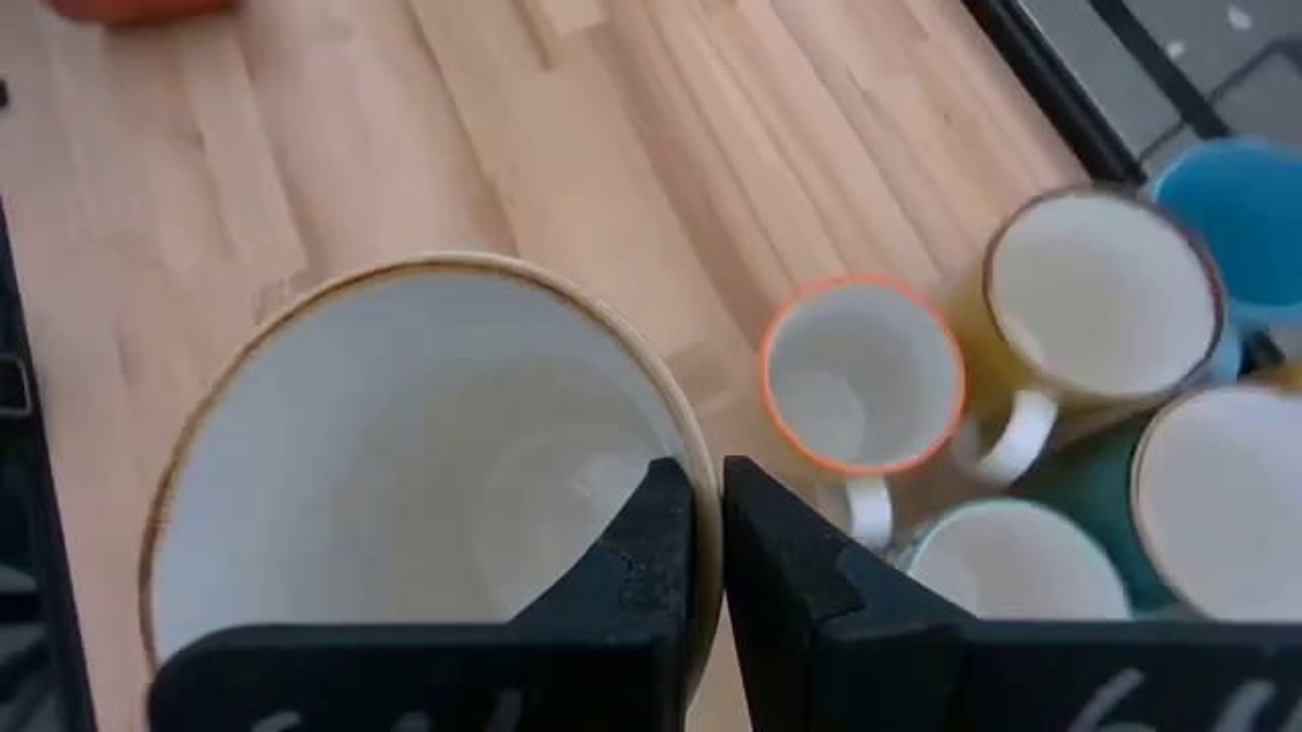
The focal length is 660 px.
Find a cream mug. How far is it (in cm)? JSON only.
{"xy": [428, 430], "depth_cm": 13.8}
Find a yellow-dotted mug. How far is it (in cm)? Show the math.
Pixel: (1087, 303)
Opposite edges: (1006, 222), (1108, 404)
Apparent span = sqrt((1108 - 1006)^2 + (404 - 222)^2) = 209 px
Real span: about 8.4 cm
Distance from the camera = focal length * real span / apparent span = 660 * 8.4 / 209 = 26.5 cm
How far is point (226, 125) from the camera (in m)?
0.495
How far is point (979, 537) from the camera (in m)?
0.267
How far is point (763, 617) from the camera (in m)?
0.078
